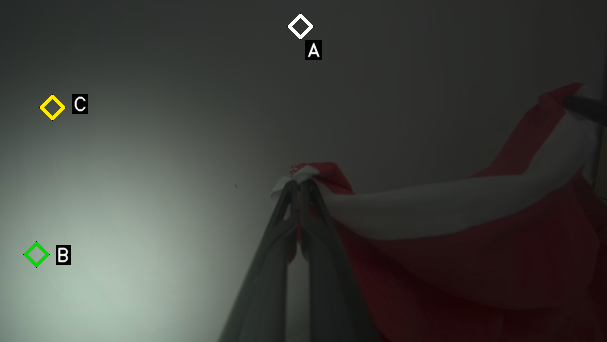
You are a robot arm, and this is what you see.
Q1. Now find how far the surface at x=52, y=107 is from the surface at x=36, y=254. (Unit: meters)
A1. 0.241

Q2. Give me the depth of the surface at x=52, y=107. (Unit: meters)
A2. 0.337

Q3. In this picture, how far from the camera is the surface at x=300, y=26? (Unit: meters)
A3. 0.461

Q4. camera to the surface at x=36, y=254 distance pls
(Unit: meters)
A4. 0.359

